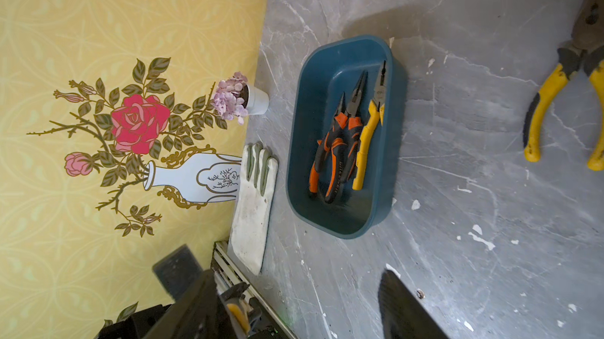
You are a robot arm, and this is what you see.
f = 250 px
Using the gripper's own axes, the move from the fingertips to the yellow-handled pliers near (586, 52) is 24.7 cm right, 5.4 cm up and 16.2 cm forward.
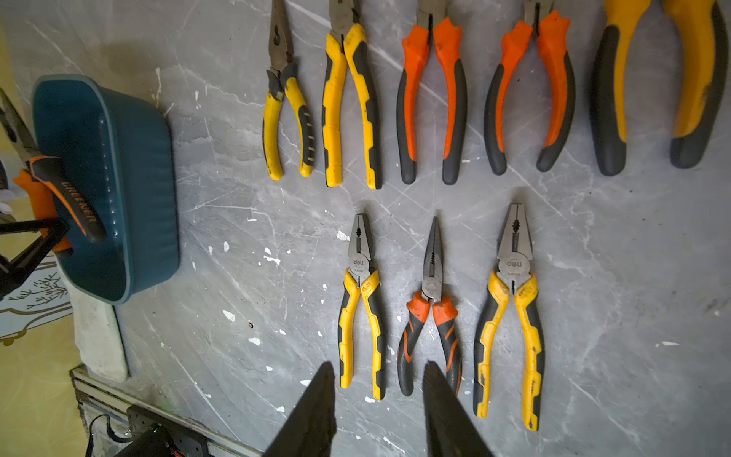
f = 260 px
Using the gripper's own axes, the move from the fingertips to the yellow-handled pliers near (283, 72) is 8.7 cm left, 10.4 cm up and 21.5 cm forward.
